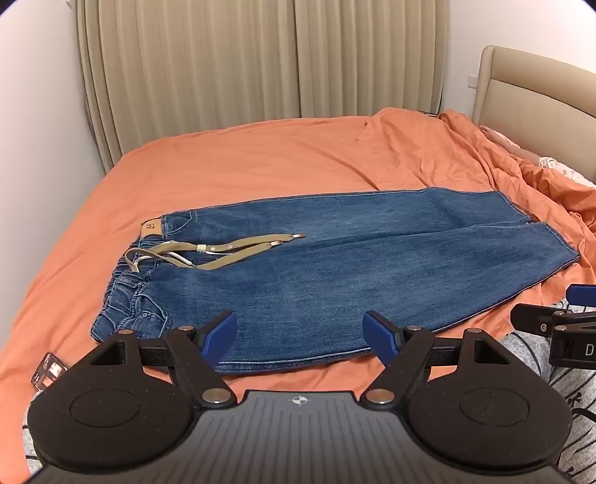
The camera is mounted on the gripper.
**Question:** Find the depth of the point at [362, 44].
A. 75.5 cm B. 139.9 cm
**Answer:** B. 139.9 cm

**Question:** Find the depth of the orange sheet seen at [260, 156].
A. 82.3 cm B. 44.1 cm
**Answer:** A. 82.3 cm

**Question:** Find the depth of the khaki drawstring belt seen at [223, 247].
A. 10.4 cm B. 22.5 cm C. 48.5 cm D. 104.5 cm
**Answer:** C. 48.5 cm

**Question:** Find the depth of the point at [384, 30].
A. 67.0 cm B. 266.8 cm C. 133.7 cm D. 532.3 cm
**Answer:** C. 133.7 cm

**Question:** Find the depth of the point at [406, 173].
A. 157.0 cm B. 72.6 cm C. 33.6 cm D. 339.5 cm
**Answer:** B. 72.6 cm

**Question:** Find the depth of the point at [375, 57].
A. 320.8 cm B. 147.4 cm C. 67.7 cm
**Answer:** B. 147.4 cm

